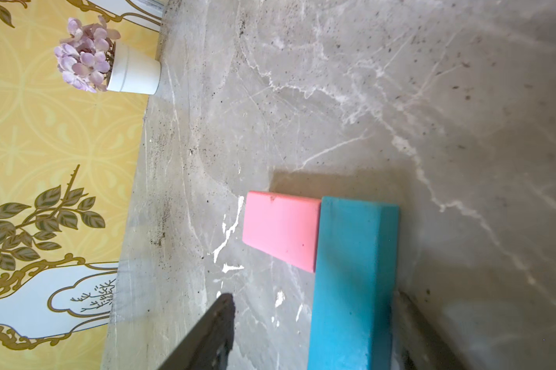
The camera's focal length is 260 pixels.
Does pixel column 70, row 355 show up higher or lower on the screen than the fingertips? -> Lower.
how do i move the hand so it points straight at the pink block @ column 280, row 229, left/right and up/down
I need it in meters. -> Left by 0.014 metres, up by 0.003 metres.
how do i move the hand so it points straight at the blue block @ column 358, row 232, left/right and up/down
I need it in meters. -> Right by 0.017 metres, up by 0.025 metres.
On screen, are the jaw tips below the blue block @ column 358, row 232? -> Yes.
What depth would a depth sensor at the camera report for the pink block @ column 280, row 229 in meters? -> 0.126 metres.
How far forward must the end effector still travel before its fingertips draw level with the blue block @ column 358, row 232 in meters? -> 0.010 metres.
